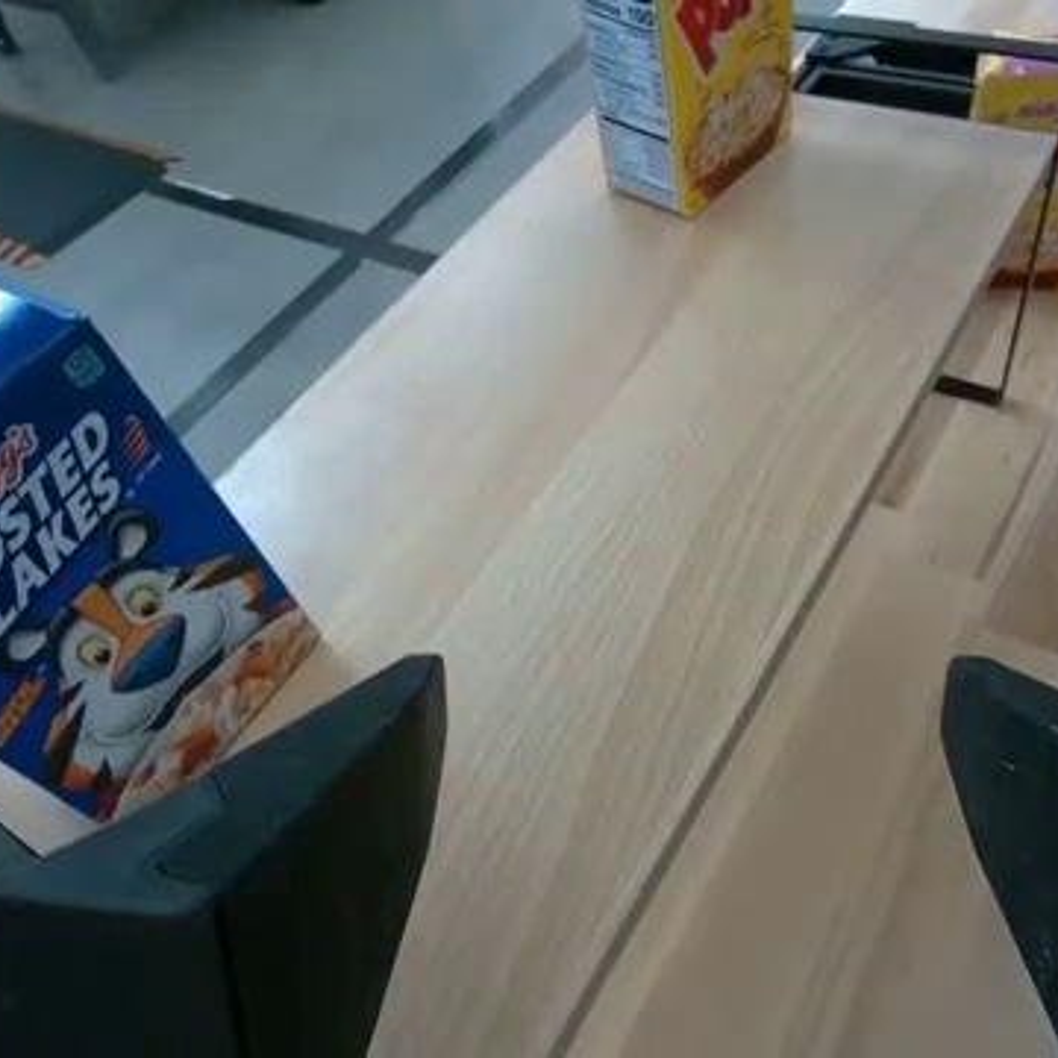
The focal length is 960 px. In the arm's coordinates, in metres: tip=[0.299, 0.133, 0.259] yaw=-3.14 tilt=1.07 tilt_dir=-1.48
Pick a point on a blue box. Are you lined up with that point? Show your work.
Blue box: pixel (10, 574)
Spot straight below the gripper: (764, 998)
Offset right in the image ≈ -0.138 m
Offset up in the image ≈ 0.059 m
Image right, in the arm's axes = (cos(yaw), sin(yaw)) = (cos(-3.14), sin(-3.14)) = (-1.000, -0.002)
Image up, in the arm's axes = (-sin(yaw), cos(yaw)) = (0.002, -1.000)
Move = offset right · image right + offset up · image up = -0.138 · (-1.000, -0.002) + 0.059 · (0.002, -1.000) = (0.138, -0.059) m
Goal = tip + move = (0.299, 0.133) + (0.138, -0.059) = (0.437, 0.074) m
Distance to move = √(0.138² + (-0.059)²) = 0.150 m
Lined up (within 0.02 m)? 0.150 ≥ 0.02, so no
